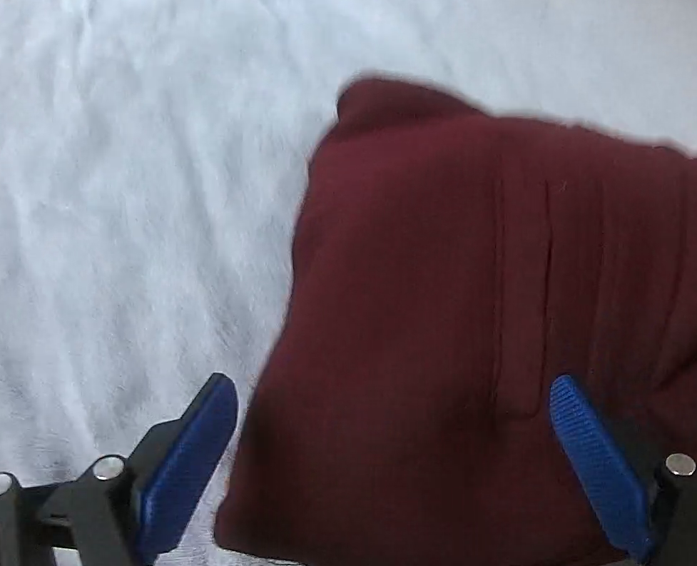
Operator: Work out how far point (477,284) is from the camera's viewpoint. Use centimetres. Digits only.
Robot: 14.5
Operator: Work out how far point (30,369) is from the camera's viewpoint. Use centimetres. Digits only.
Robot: 13.3
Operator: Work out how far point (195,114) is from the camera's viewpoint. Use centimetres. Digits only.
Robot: 20.8
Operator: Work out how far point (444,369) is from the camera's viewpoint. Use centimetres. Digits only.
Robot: 13.7
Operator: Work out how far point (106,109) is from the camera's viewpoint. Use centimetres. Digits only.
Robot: 19.2
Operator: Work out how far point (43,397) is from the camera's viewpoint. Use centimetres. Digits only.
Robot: 13.1
